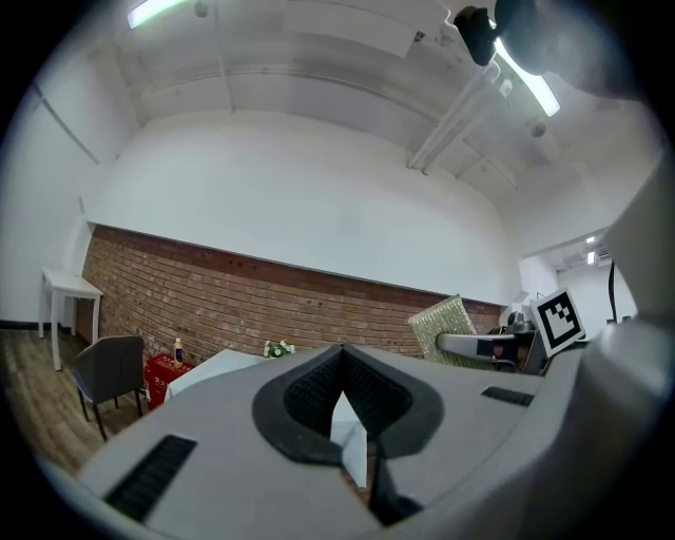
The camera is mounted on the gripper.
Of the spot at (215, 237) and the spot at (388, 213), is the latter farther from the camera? Yes
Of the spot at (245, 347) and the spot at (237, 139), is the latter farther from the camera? Yes
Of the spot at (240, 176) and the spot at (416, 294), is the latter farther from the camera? Yes
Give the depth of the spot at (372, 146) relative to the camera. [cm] About 143.2 cm
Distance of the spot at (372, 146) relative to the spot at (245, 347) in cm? About 217.4 cm
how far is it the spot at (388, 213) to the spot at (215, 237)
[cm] About 132.8 cm
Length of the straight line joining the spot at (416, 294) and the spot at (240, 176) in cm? About 177.1 cm
